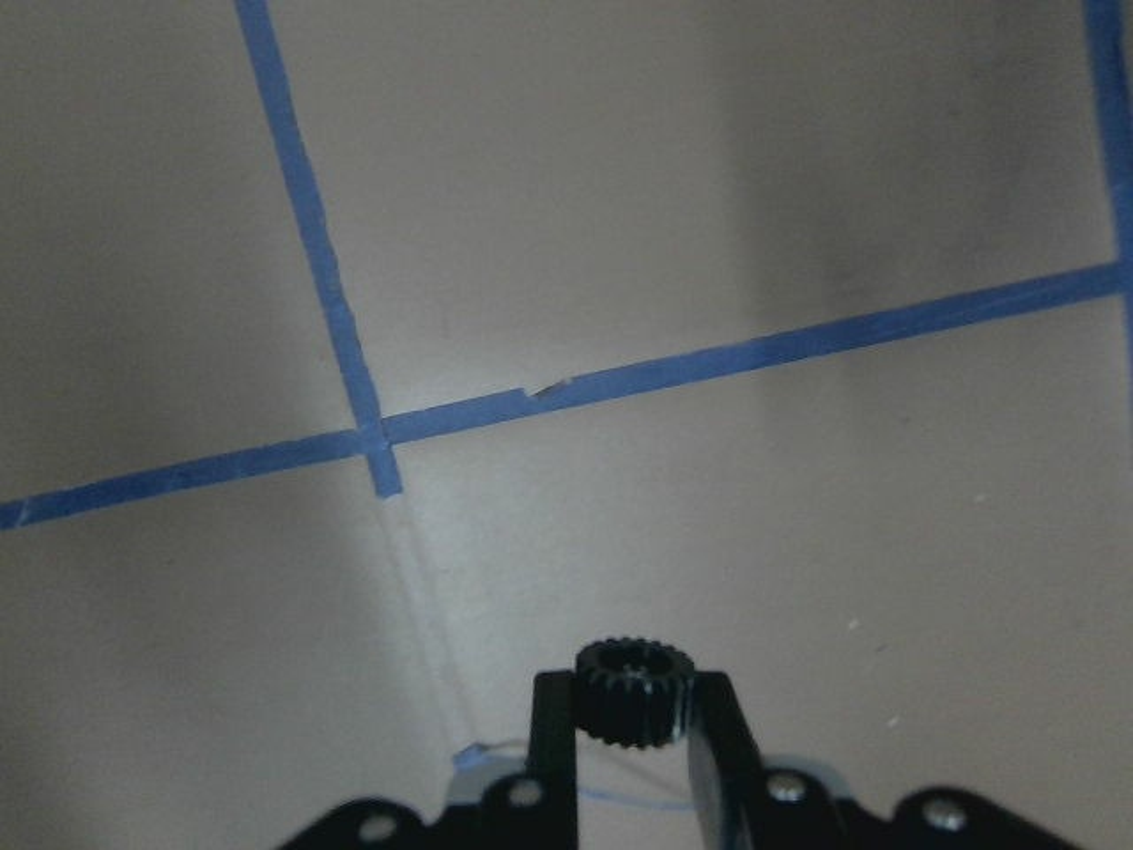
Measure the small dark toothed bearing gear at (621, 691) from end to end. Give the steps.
Actual size ≈ 2.0 cm
Endpoints: (577, 687), (689, 698)
Size in the image = √((689 − 577)² + (698 − 687)²) = 113 px
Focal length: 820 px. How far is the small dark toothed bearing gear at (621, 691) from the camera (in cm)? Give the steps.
Distance = focal length × actual size ÷ size in the image = 820 × 2.0 ÷ 113 = 14.5 cm
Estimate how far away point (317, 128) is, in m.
0.26
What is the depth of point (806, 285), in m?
0.26
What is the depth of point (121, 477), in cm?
29.5
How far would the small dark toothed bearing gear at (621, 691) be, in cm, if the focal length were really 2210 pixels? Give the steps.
Distance = focal length × actual size ÷ size in the image = 2210 × 2.0 ÷ 113 = 39.1 cm
